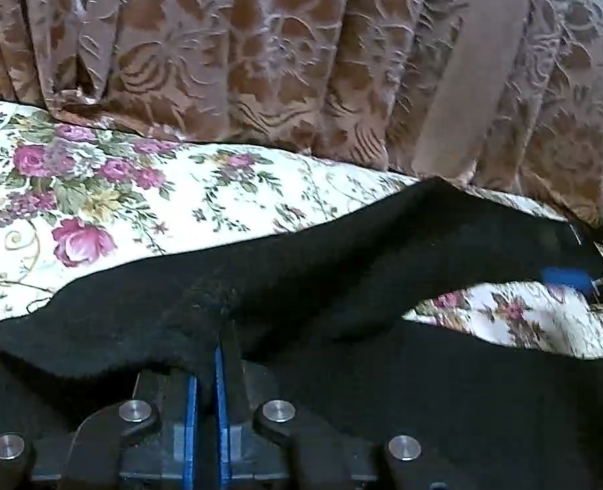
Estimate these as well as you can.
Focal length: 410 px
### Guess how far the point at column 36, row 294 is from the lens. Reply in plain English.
Its depth is about 253 millimeters.

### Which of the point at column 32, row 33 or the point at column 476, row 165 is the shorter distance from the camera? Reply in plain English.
Closer: the point at column 32, row 33

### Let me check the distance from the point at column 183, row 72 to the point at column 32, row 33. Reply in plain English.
That's roughly 190 millimeters.

